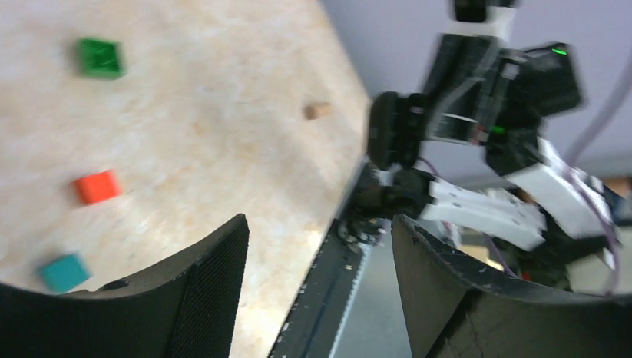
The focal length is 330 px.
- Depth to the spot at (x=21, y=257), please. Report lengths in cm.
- It's 26.8 centimetres away.
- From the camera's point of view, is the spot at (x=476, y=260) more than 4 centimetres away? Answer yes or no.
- Yes.
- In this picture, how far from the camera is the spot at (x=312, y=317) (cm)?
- It's roughly 52.4 centimetres from the lens.
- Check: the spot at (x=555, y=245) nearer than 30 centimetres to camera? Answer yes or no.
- No.
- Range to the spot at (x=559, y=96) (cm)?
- Estimated at 34.5 centimetres.
